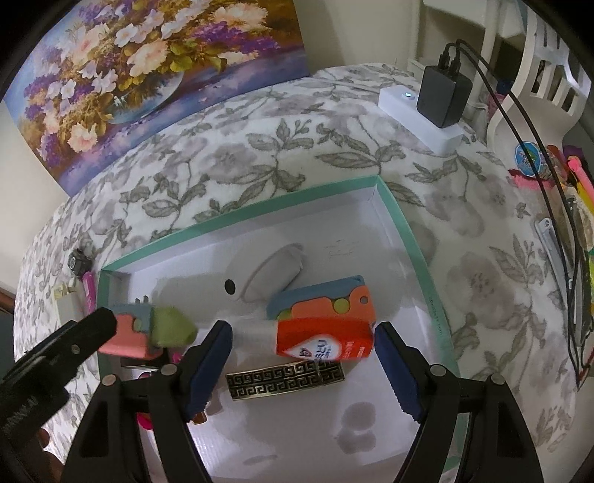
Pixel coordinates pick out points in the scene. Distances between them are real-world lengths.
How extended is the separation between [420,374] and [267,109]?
0.334 meters

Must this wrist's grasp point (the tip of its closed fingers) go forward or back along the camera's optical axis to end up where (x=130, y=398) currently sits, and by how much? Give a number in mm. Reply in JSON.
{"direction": "back", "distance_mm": 75}

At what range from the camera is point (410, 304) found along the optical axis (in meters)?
0.153

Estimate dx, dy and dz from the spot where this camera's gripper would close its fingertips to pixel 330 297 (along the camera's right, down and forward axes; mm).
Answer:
(18, -14, 15)

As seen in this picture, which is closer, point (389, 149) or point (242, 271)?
point (242, 271)

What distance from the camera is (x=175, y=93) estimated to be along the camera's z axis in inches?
10.16

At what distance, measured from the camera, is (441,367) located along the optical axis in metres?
0.069

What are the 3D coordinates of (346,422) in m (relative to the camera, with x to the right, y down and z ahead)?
(0.032, 0.113, 0.129)

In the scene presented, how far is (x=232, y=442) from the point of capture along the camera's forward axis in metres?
0.131

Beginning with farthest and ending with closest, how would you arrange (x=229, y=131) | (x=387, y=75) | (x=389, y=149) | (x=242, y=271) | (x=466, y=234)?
(x=387, y=75) → (x=229, y=131) → (x=389, y=149) → (x=466, y=234) → (x=242, y=271)

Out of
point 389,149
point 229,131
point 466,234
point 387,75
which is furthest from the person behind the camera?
point 387,75

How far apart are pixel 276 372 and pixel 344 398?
51 mm

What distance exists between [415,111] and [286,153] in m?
0.162

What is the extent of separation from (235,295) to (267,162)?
15.5cm

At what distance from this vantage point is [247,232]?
19.1 cm

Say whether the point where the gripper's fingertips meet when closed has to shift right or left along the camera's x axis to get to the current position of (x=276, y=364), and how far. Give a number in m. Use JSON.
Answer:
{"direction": "left", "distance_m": 0.019}

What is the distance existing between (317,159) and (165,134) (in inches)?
11.07

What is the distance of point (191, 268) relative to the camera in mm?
188

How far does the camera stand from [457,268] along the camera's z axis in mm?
159

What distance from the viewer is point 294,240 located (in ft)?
0.601

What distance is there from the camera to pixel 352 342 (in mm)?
111

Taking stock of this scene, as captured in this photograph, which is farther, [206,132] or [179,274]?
[206,132]

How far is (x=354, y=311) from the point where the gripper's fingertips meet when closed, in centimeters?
3.4

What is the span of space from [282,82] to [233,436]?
468 mm

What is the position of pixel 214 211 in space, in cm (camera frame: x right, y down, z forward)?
(-8.6, -5.0, 21.1)

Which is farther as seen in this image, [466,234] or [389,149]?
[389,149]

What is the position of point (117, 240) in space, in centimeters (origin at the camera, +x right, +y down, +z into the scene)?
(-23.7, -2.7, 22.4)
